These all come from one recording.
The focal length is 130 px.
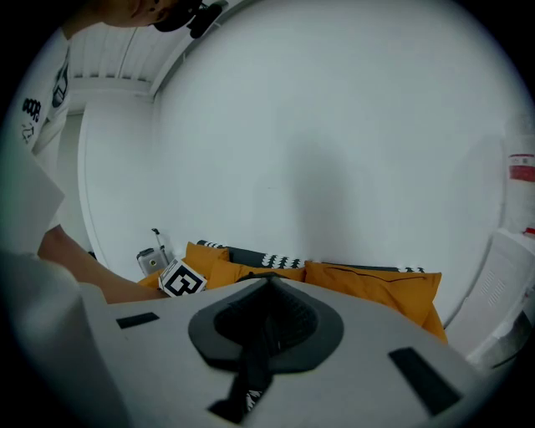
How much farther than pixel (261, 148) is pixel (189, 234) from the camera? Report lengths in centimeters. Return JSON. {"value_cm": 61.3}
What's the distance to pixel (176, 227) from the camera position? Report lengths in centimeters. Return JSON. {"value_cm": 133.7}
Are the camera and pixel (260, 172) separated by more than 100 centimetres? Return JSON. {"value": false}
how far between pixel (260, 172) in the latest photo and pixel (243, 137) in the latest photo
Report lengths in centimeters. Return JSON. {"value_cm": 24.2}
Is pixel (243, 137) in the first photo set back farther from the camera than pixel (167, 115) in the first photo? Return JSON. {"value": false}
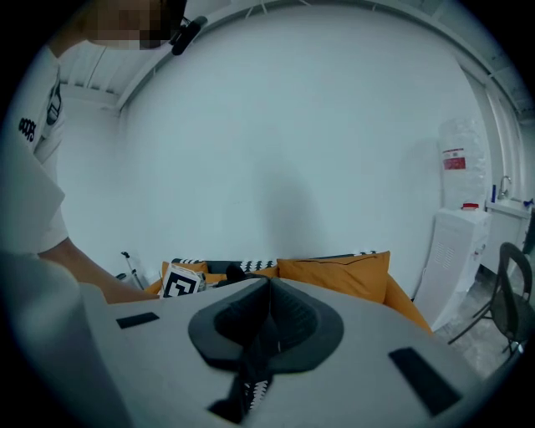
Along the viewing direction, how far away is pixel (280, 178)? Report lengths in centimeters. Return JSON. {"value_cm": 67.4}
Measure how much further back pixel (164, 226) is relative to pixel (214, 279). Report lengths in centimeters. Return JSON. {"value_cm": 27.6}
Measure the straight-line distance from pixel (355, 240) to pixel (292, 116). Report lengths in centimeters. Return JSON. {"value_cm": 78.0}
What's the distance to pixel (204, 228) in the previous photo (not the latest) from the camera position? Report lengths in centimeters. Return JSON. {"value_cm": 106.5}
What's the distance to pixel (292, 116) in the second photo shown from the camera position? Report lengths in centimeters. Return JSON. {"value_cm": 59.0}
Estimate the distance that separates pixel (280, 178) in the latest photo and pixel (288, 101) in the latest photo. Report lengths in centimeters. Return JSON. {"value_cm": 46.0}
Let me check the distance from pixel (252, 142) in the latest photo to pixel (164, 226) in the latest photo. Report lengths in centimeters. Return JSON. {"value_cm": 106.7}
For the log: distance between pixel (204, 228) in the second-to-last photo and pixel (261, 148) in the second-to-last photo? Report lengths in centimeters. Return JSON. {"value_cm": 84.4}
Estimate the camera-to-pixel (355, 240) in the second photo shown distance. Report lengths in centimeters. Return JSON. {"value_cm": 63.6}
